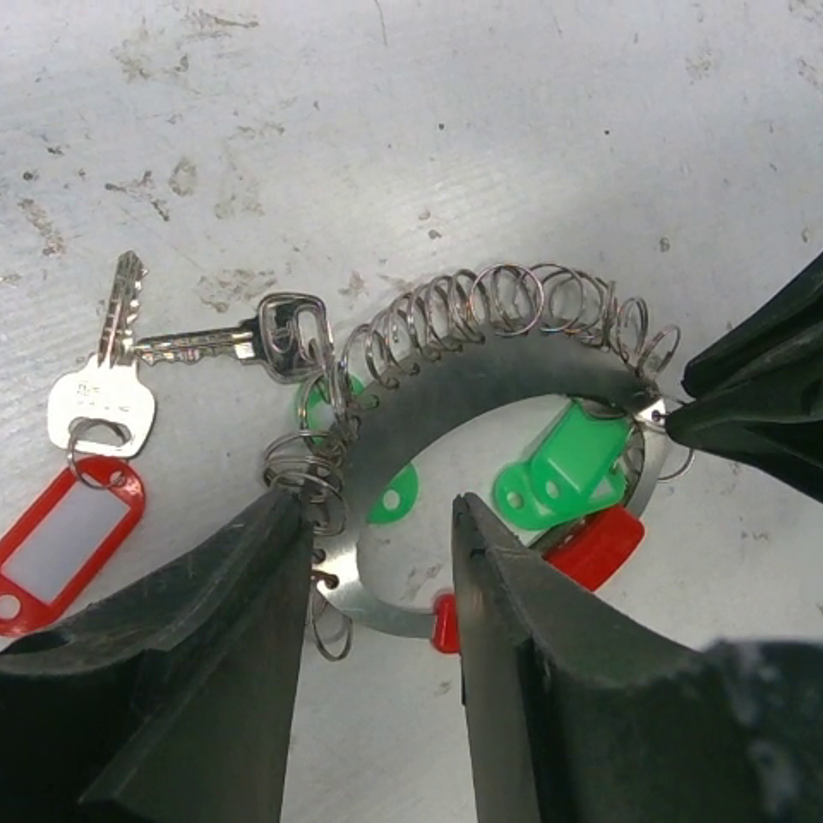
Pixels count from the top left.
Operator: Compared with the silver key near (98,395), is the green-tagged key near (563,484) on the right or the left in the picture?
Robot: Right.
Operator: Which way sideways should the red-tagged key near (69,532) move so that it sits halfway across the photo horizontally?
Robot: Right.
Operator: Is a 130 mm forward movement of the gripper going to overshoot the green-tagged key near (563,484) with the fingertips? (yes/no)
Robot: Yes.
